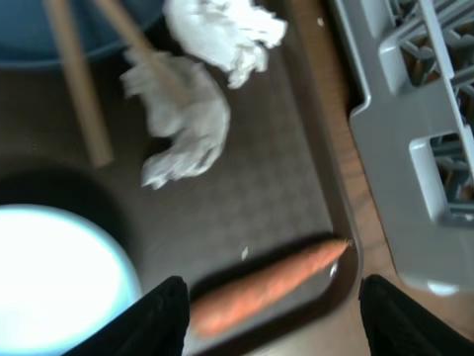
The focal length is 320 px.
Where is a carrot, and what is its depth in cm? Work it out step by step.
Location: (246, 296)
Endpoints: (261, 270), (278, 299)
Span in pixels = √((278 - 261)² + (299 - 270)²) = 34 px
Real span ≈ 2.3 cm
Depth = focal length · real span / span in pixels = 320 · 2.3 / 34 = 21.6 cm
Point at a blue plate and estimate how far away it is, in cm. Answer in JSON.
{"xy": [3, 31], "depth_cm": 20.0}
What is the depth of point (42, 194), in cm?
20.5
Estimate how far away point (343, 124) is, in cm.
27.7
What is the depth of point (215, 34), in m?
0.203
